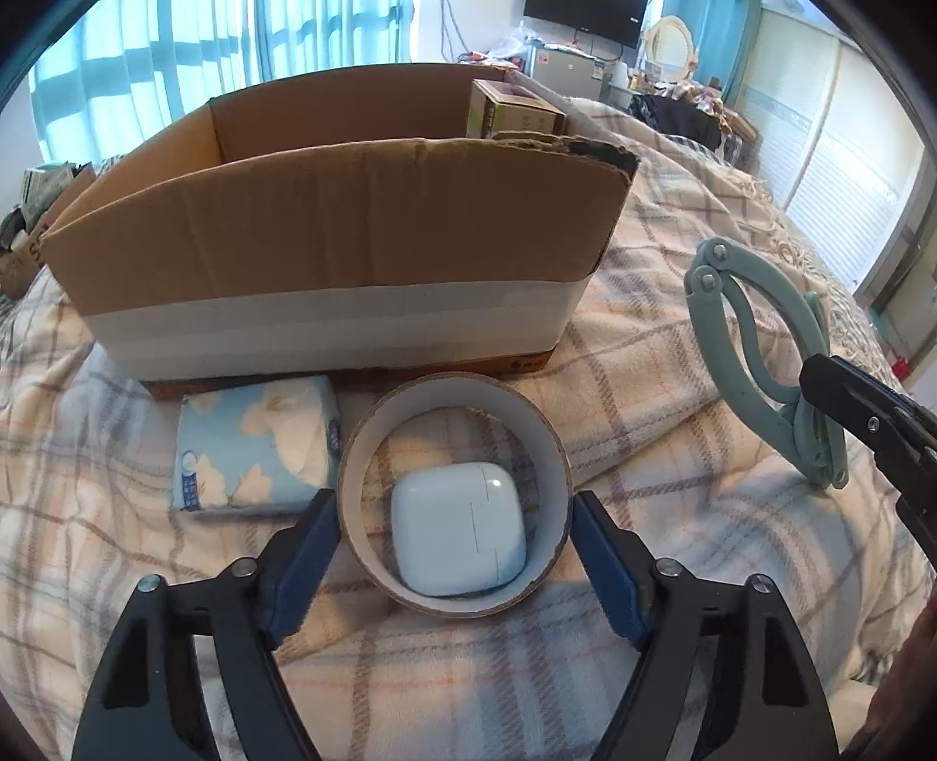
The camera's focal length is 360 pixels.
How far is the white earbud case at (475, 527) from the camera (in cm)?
12.9
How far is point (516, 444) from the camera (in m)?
0.15
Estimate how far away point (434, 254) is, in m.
0.10
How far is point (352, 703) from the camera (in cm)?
7.8
